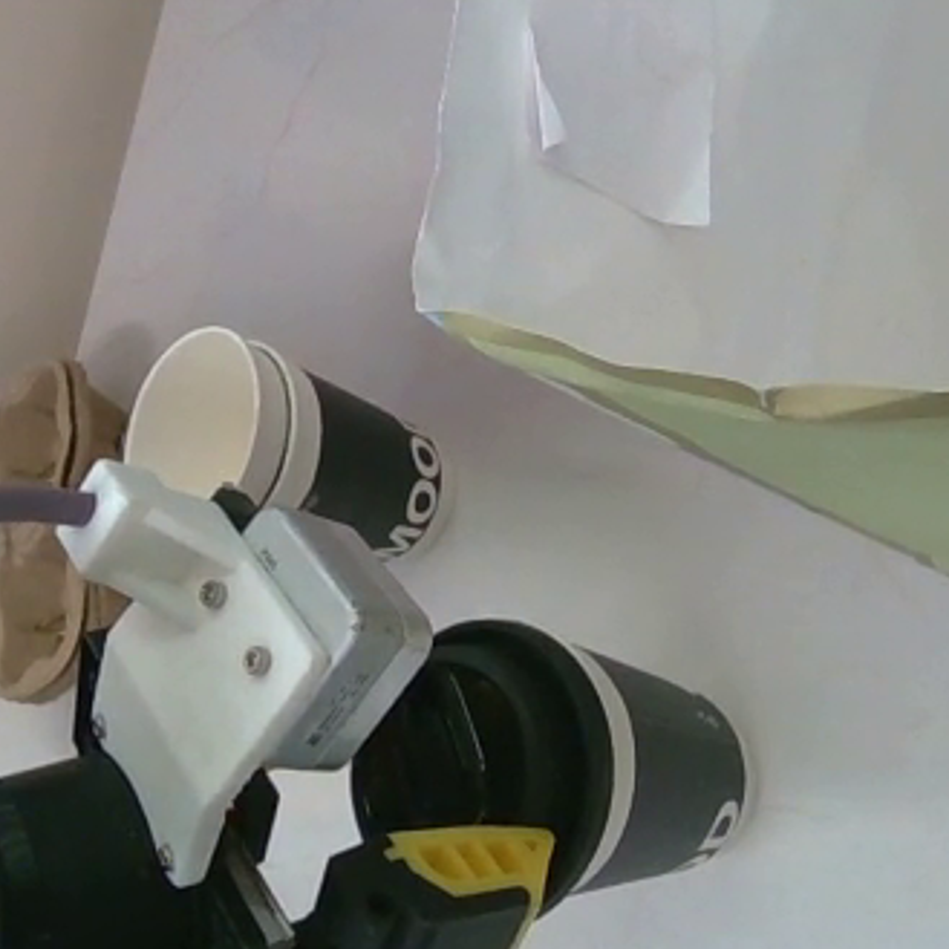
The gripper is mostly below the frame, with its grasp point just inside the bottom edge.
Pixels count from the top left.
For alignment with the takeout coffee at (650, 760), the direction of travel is right.
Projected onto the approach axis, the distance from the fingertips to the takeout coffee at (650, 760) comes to 194 mm.
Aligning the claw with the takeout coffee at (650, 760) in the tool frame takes 70 mm right and 139 mm down.
